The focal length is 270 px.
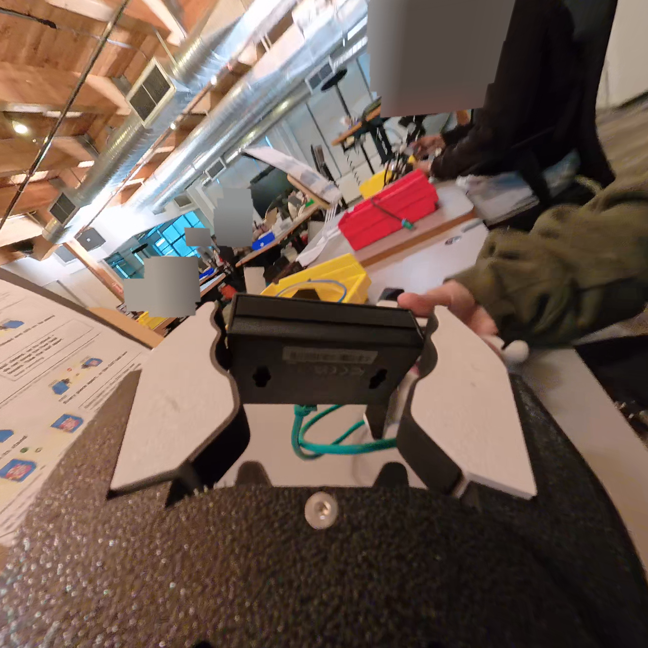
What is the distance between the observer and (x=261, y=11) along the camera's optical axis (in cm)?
281.2

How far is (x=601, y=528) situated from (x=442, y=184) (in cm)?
115.1

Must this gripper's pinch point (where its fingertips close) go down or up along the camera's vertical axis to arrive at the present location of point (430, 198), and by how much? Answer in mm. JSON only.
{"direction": "up", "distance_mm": 339}

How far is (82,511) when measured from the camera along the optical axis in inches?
2.05

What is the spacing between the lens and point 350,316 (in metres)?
0.108

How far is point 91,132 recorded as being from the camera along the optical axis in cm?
430.3

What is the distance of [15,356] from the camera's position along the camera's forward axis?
0.395 m

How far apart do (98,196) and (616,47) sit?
660.4 cm

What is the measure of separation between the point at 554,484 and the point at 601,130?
4.039 meters

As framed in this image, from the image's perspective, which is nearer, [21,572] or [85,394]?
[21,572]

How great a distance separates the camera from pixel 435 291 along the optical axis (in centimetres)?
24.6

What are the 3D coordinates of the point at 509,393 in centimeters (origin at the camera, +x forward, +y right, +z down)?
(7.7, 5.3, 2.0)

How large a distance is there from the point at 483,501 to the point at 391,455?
0.244m

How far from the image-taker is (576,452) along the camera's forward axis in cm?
6.3

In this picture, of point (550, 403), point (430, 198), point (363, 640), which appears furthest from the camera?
point (430, 198)

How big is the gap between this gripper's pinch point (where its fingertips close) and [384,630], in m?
0.119

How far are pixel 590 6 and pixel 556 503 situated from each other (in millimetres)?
1272

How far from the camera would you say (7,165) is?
3.474 meters

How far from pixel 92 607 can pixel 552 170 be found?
129.5cm

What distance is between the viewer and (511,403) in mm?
74

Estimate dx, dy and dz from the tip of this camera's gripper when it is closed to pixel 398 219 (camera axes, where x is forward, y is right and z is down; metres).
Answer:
(0.623, 0.209, -0.283)

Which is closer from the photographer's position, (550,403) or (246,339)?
(246,339)

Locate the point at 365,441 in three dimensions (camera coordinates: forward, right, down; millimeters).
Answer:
(302, 46, 130)

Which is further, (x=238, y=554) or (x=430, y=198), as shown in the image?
(x=430, y=198)

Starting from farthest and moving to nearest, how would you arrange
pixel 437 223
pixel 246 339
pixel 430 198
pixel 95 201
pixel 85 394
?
1. pixel 95 201
2. pixel 430 198
3. pixel 437 223
4. pixel 85 394
5. pixel 246 339

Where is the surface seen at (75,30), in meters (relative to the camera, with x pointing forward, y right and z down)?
(2.793, -2.554, -3.018)

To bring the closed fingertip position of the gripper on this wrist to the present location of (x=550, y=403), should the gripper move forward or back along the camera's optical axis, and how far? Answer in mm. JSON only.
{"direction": "forward", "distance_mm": 91}
